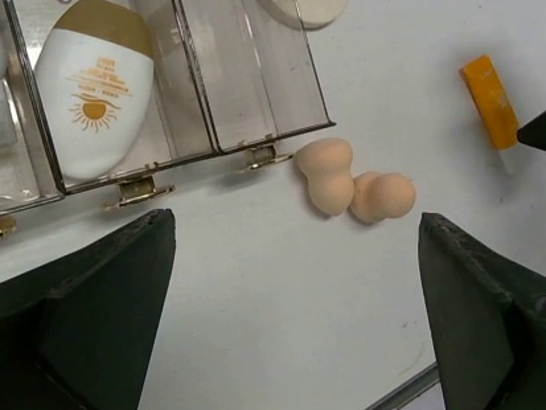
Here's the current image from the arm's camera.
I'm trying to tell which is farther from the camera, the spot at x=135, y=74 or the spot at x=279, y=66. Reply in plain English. In this photo, of the spot at x=135, y=74 and the spot at x=279, y=66, the more distant one is the spot at x=279, y=66.
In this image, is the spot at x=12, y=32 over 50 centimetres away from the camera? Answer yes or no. No.
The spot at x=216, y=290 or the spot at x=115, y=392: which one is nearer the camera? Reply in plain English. Looking at the spot at x=216, y=290 and the spot at x=115, y=392, the camera sits closer to the spot at x=115, y=392.
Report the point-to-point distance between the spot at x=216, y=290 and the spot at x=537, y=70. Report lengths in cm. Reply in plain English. The distance from the spot at x=216, y=290 to the spot at x=537, y=70 is 43.4 centimetres.
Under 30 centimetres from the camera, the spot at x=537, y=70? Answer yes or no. No.
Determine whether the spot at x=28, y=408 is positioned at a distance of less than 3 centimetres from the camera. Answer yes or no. No.
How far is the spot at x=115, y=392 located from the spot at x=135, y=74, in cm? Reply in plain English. A straight line from the spot at x=115, y=392 to the spot at x=135, y=74 would be 22.0 centimetres long.
